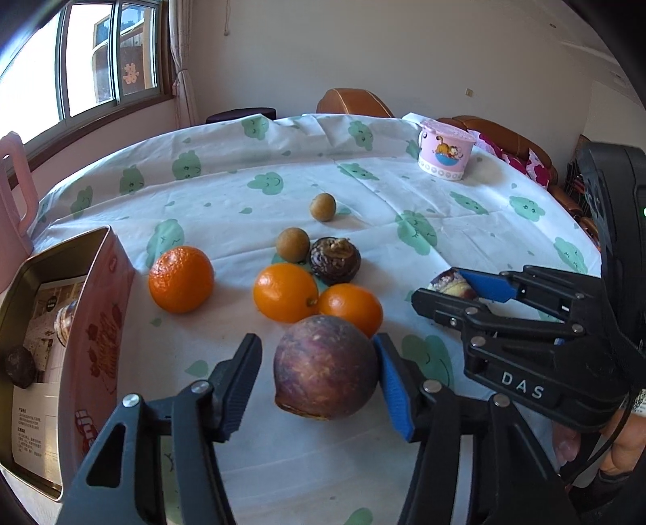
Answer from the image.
Need to know how much deeper the spot at pixel (x=227, y=169) is than the spot at pixel (x=315, y=266). [cm] -> 14.1 centimetres
How much extra distance from the camera does the spot at pixel (x=463, y=189) have compared with the spot at pixel (x=311, y=484), in cm? -> 24.3 centimetres
How far into the scene is the spot at pixel (x=459, y=387), counting from the camera, in cm? -> 12.1 centimetres
How far do you reckon the spot at pixel (x=459, y=387) is from the spot at pixel (x=315, y=266), in cm? -> 12.5 centimetres
Distance of the spot at pixel (x=294, y=160) from the lens, in cm? -> 33.7 centimetres
In this picture, how far from the camera is the spot at pixel (x=254, y=81), in cm? -> 171.7 centimetres
